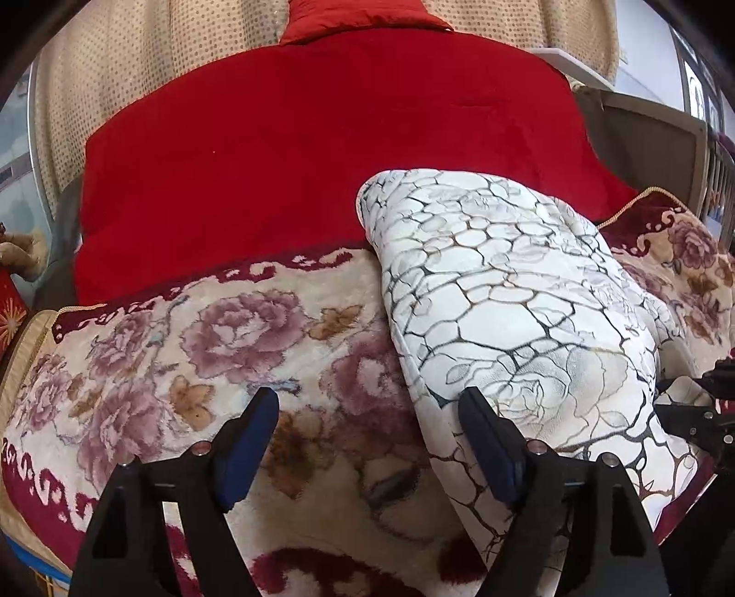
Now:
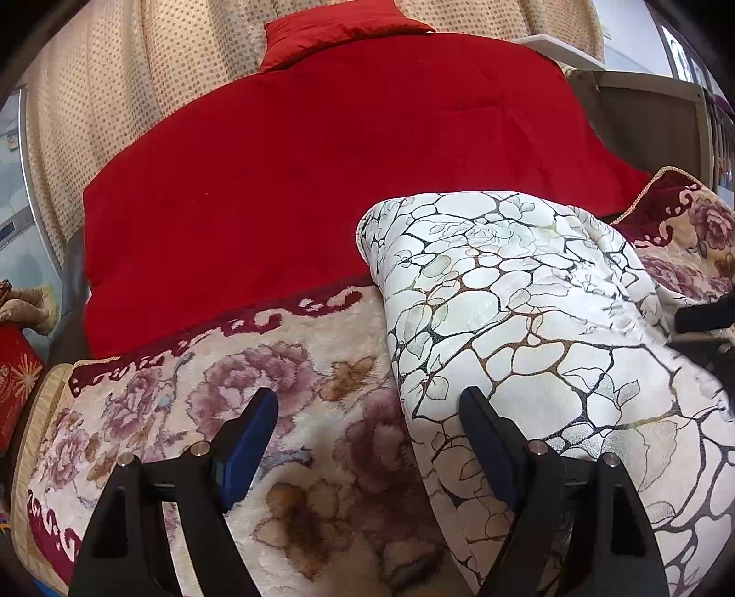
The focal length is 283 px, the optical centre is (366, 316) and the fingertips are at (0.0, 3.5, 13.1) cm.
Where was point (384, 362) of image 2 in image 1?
[370, 310]
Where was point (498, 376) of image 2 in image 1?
[476, 299]
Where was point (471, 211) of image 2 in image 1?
[466, 185]
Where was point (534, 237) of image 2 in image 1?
[518, 211]
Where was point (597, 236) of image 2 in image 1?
[571, 222]
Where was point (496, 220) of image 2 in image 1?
[486, 194]
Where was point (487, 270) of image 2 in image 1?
[476, 232]
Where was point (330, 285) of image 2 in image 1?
[323, 245]
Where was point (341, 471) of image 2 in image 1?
[326, 398]
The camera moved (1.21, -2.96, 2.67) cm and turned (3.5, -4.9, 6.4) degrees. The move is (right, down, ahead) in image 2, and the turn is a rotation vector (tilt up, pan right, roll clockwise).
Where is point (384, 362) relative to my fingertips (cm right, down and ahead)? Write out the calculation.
Same point in image 1: (370, 310)
Lens distortion: small
Corrected for the turn = (370, 310) rotated by (-3.5, 4.9, -6.4) degrees = (395, 326)
Shift in y = 326 - 362 = -36 px
Pixels from centre = 326 - 316 = 10 px
Depth = (focal length * move down - pixels from centre * move ahead) / shift = (283 * (-2.96) - 10 * 2.67) / (-36) = (-837.68 - 26.7) / (-36) = -864.38 / (-36) = 24.0 cm
Right of the camera = (x - centre x) * depth / focal length = (384 - 366) * 24.0 / 283 = 1.5 cm
Down from the camera = (y - centre y) * depth / focal length = (362 - 316) * 24.0 / 283 = 3.9 cm
From the fingertips = (right, down, depth) - fingertips = (1.5, 3.9, 24.0) - (0.0, 3.5, 13.1) = (1.5, 0.4, 10.9) cm
If I closed now, would that point be between the fingertips? no
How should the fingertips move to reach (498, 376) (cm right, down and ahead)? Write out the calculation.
Same point in image 1: (476, 299)
Lens distortion: too large to triangulate
Estimated depth ~ 10.4 cm
Right of the camera ~ 5.4 cm
Down from the camera ~ 2.4 cm
From the fingertips = (right, down, depth) - fingertips = (5.4, 2.4, 10.4) - (0.0, 3.5, 13.1) = (5.4, -1.1, -2.7) cm
If I closed now, would that point be between the fingertips? no
